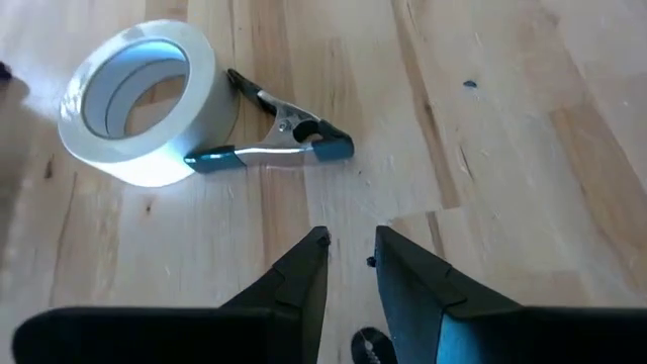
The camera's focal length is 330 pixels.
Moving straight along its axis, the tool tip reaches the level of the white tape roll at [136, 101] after 17 centimetres.
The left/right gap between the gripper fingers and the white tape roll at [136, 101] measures 16 centimetres left.
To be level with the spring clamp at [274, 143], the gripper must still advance 10 centimetres.
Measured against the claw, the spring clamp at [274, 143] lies left.
